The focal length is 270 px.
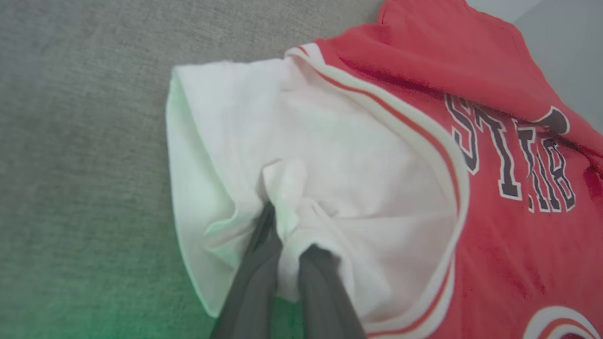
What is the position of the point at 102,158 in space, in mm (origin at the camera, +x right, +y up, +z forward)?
(-57, 3, 75)

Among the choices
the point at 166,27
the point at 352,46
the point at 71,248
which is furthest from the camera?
the point at 352,46

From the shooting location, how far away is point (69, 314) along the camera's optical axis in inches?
2.51

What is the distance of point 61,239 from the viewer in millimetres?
67

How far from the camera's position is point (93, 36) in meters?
0.083

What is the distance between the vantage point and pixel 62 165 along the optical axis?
70mm

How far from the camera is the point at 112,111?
0.079 metres

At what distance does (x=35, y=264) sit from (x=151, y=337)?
1.37 inches

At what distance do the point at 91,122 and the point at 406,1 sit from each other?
199mm

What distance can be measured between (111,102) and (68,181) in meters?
0.026

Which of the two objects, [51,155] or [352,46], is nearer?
[51,155]

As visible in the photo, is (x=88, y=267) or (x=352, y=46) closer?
(x=88, y=267)

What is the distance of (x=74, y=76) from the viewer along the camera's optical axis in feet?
0.253

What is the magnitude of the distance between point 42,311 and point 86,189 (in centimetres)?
3.1

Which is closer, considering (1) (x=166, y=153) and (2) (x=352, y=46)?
(1) (x=166, y=153)

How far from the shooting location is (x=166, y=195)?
0.079 meters

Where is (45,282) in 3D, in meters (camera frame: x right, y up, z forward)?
(-0.064, -0.028, 0.063)

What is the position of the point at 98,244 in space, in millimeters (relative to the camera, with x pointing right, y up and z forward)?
(-54, -20, 70)

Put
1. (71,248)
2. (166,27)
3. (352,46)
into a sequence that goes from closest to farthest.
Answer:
(71,248), (166,27), (352,46)

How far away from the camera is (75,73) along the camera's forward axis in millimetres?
77

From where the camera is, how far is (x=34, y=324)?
0.198ft

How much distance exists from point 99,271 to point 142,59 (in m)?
0.067
